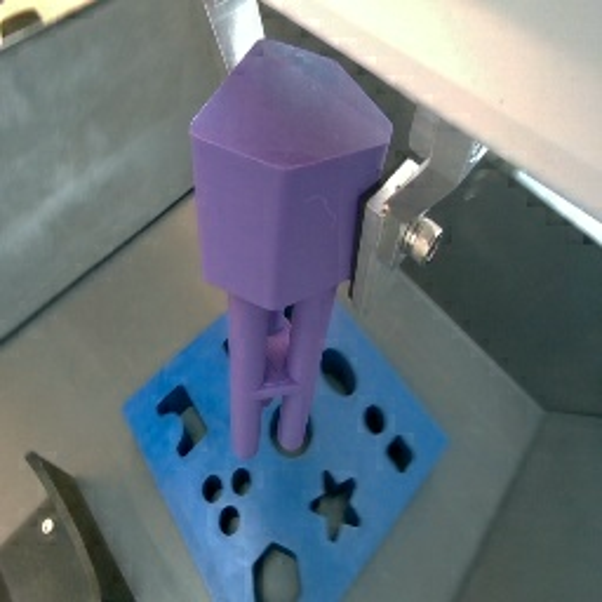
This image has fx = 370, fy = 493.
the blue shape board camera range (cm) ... 35.0
